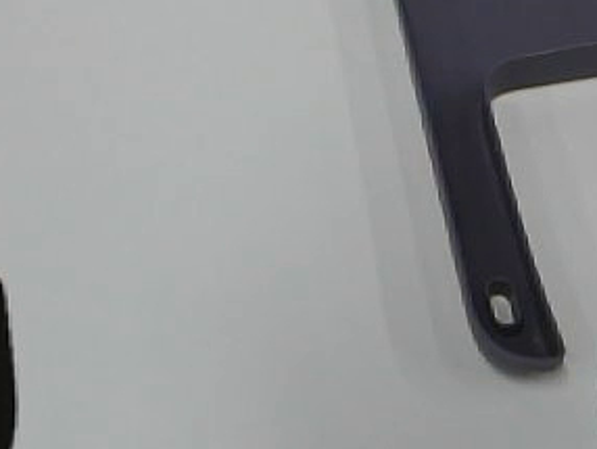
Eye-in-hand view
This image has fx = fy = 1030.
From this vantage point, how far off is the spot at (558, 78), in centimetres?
approximately 45.6 centimetres
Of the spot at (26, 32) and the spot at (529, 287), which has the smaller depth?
the spot at (529, 287)
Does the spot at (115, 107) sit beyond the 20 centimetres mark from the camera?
yes
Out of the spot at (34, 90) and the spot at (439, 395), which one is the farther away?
the spot at (34, 90)
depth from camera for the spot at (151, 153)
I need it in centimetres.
approximately 46.1 centimetres
